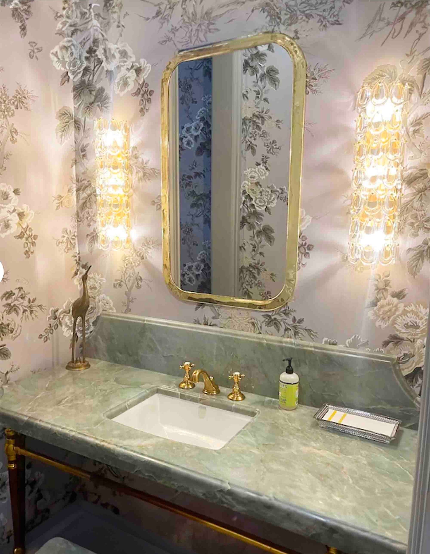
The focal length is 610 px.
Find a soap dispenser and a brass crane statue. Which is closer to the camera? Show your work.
Soap dispenser: at (288, 388), depth ≈ 192.6 cm
Brass crane statue: at (75, 314), depth ≈ 226.5 cm
Depths: 192.6 < 226.5
Answer: soap dispenser
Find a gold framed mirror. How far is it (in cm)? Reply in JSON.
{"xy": [234, 170], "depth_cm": 202.4}
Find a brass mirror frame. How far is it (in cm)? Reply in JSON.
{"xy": [292, 179], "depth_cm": 194.3}
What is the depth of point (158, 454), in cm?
170.9
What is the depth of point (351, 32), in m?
1.821
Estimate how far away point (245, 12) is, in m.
1.966
